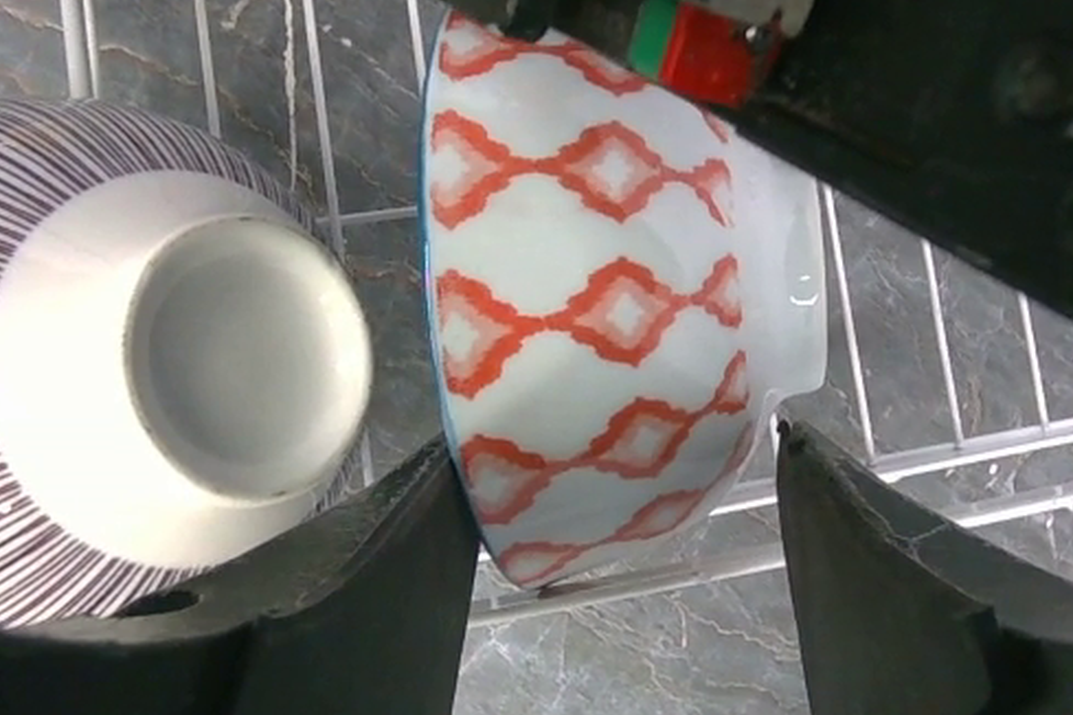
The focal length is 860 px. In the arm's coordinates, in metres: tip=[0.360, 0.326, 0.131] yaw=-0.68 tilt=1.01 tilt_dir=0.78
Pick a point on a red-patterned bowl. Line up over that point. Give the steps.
Red-patterned bowl: pixel (628, 284)
Where the gripper would land: (630, 448)
Offset right in the picture ~ -0.005 m
Offset up in the picture ~ 0.023 m
Picture right, in the arm's axes = (cos(yaw), sin(yaw)) = (cos(-0.68), sin(-0.68)) = (0.778, -0.629)
Picture up, in the arm's axes = (-sin(yaw), cos(yaw)) = (0.629, 0.778)
Move = offset right * picture right + offset up * picture up = -0.005 * (0.778, -0.629) + 0.023 * (0.629, 0.778) = (0.011, 0.021) m
Goal = tip + move = (0.360, 0.326) + (0.011, 0.021) = (0.371, 0.347) m
Length of the move = sqrt(0.011**2 + 0.021**2) = 0.024 m
Lined up already (within 0.02 m)? 0.024 >= 0.02, so no
